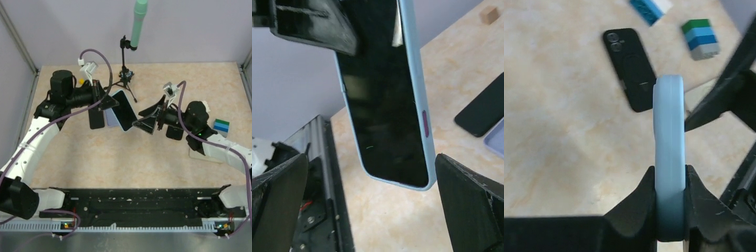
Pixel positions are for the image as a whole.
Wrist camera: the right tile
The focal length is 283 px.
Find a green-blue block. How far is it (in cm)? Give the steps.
Position in the image: (700, 37)
Edges: (693, 19), (708, 58)
Apparent size = √((708 - 693)² + (58 - 19)²) = 42 px
True size ≈ 8.6 cm
Depth = focal length · true size / apparent size = 283 · 8.6 / 42 = 57.9 cm
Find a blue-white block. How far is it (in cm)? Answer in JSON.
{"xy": [650, 1], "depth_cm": 53.2}
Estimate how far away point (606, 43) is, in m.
0.481
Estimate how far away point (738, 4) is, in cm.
75.7
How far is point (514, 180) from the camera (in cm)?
35.5
